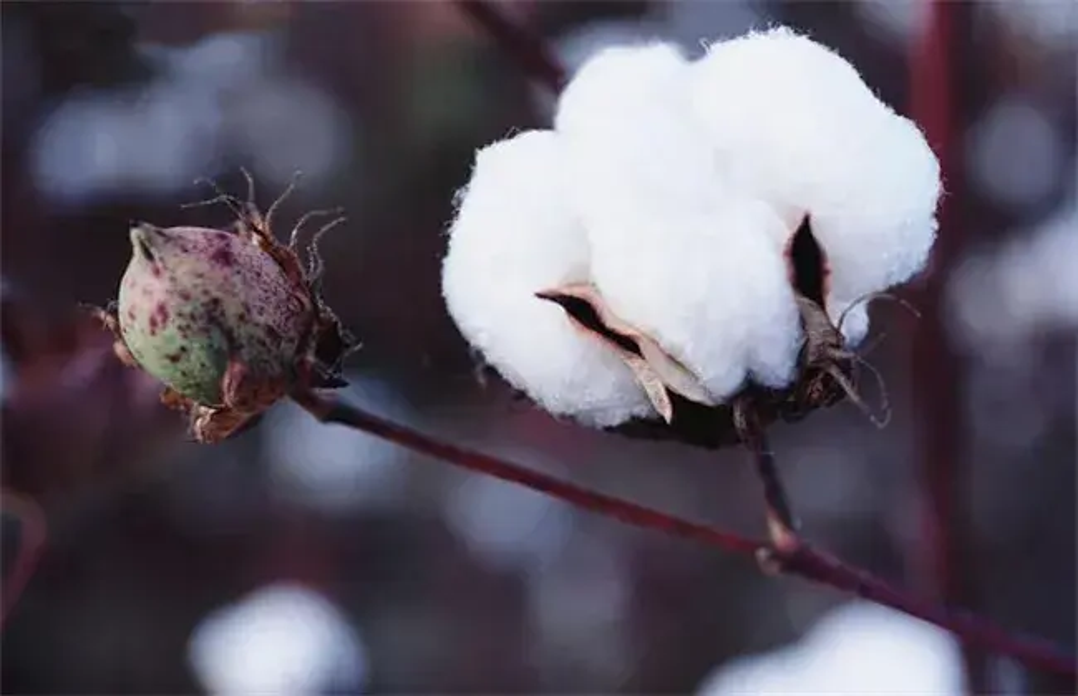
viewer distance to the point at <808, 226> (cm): 38
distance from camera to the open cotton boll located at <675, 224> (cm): 38
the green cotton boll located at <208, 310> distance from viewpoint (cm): 37
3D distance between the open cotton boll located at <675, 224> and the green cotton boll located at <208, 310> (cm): 8
